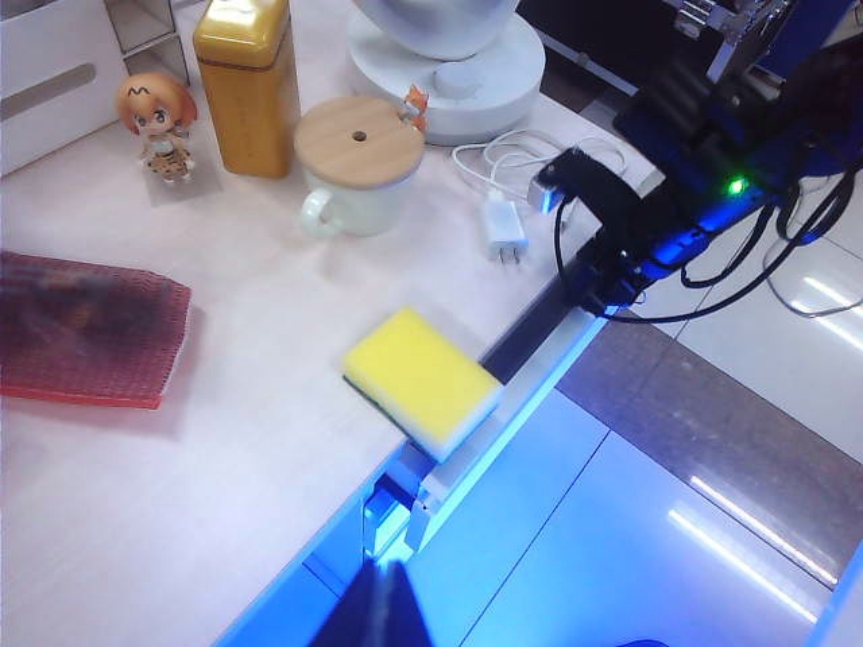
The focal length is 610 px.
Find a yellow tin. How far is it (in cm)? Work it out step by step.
Location: (247, 84)
Edge pixels: (205, 92), (296, 85)
Span in the image = √((296 − 205)² + (92 − 85)²) = 91 px
Physical span ≈ 7.9 cm
Distance = focal length × physical span ÷ span in the image = 610 × 7.9 ÷ 91 = 53.0 cm
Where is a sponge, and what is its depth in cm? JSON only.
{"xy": [422, 380], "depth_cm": 44.3}
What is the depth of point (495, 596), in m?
1.12
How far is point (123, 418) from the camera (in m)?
0.43
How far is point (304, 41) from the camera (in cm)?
68.7
